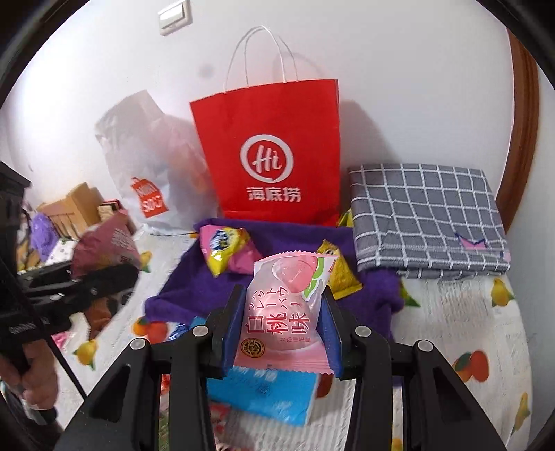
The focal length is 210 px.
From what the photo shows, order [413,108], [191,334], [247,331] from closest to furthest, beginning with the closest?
[191,334] < [247,331] < [413,108]

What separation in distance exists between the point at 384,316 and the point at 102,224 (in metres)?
0.296

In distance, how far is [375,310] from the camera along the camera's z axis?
24.9cm

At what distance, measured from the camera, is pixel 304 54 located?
0.947 feet

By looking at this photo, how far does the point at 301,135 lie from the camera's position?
279 mm

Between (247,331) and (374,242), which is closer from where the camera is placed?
(247,331)

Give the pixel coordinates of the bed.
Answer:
[461, 323]

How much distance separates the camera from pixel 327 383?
20.5 centimetres

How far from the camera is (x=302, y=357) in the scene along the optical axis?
0.091 metres

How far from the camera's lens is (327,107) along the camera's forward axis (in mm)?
245

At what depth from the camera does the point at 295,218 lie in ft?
1.252

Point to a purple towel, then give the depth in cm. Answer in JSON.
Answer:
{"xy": [284, 243], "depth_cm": 38.3}

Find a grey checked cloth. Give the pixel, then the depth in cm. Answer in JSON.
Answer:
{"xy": [427, 219], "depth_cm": 30.9}

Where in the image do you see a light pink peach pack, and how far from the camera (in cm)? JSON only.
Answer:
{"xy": [284, 312], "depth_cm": 9.8}

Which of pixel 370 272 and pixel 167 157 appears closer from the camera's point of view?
pixel 370 272

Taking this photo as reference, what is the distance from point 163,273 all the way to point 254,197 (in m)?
0.231

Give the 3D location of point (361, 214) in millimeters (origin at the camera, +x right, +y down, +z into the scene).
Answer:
(129, -35, 329)

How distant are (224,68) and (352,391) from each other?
0.579 metres

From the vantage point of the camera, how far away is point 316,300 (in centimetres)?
10.3

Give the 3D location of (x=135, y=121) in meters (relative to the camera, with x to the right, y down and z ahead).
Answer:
(-0.254, -0.199, 0.265)

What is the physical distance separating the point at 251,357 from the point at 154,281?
34.8cm
